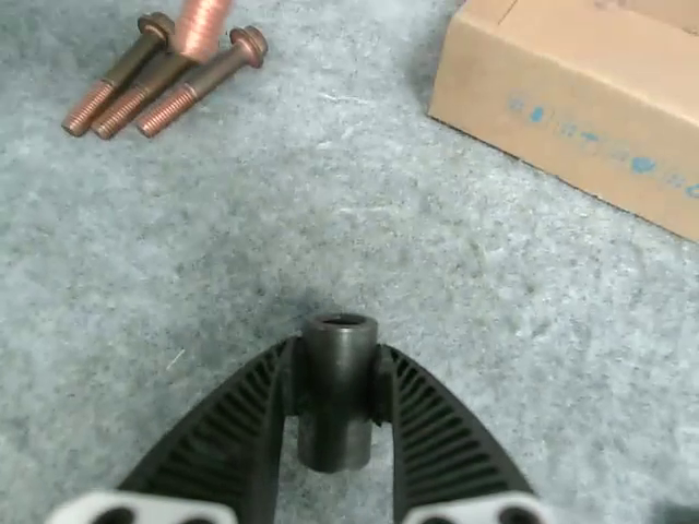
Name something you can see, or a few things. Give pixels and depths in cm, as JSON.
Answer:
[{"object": "loose bolts", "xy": [165, 78], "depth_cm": 22.9}, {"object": "box wall", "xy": [568, 98], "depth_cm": 18.7}, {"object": "black sleeve", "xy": [340, 340], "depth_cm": 11.8}]

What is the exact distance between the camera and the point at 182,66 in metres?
0.23

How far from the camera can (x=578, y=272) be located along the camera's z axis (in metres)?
0.20

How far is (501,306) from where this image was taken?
187 millimetres

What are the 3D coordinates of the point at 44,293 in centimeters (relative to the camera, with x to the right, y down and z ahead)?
(-11.6, 1.1, 18.0)

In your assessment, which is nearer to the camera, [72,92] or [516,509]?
[516,509]

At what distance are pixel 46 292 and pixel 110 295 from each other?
23 millimetres

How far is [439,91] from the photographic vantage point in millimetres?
214

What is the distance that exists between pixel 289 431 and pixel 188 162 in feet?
0.40

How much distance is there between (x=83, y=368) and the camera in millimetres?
167

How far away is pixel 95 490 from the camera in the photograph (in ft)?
0.49

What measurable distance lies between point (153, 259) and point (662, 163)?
0.20 meters

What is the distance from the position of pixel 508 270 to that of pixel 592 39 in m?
0.16

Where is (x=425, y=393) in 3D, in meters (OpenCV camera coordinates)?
(0.013, 0.028, 0.105)

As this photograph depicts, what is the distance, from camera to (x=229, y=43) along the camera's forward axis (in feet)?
0.83

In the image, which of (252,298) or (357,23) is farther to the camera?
(357,23)

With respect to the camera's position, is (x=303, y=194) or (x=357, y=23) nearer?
(x=303, y=194)

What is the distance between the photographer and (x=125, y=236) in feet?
0.63
